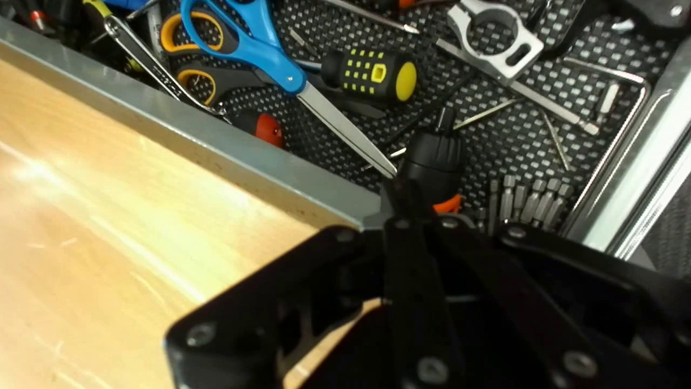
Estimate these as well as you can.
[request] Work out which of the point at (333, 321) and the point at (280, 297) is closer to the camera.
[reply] point at (280, 297)
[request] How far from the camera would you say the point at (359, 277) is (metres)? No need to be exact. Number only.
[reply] 0.11
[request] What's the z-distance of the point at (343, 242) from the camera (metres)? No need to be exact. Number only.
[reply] 0.11
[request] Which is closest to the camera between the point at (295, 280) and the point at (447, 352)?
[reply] point at (447, 352)
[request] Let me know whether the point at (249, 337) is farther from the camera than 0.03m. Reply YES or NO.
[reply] YES
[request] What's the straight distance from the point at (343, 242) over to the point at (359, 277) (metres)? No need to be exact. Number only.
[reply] 0.01
